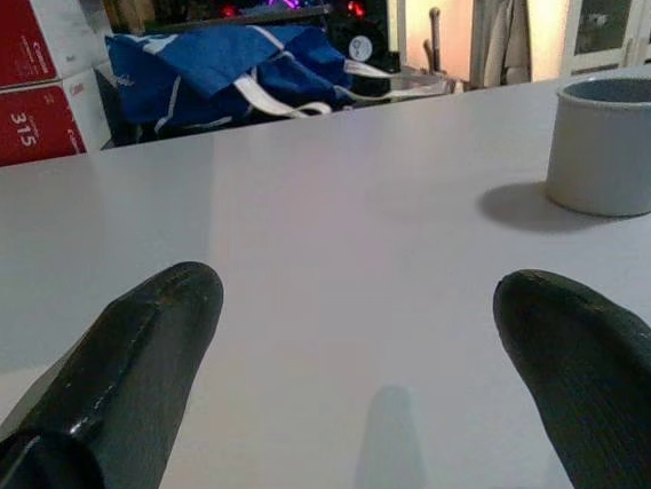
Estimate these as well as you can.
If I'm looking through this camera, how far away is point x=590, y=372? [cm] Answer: It's 7.2 centimetres away.
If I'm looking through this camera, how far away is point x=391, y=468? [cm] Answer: It's 16.1 centimetres away.
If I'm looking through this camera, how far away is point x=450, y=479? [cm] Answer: It's 15.5 centimetres away.
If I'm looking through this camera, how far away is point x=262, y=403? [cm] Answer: It's 19.2 centimetres away.
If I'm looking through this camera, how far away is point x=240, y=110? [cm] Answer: It's 71.7 centimetres away.
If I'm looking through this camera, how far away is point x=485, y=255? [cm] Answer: It's 27.8 centimetres away.
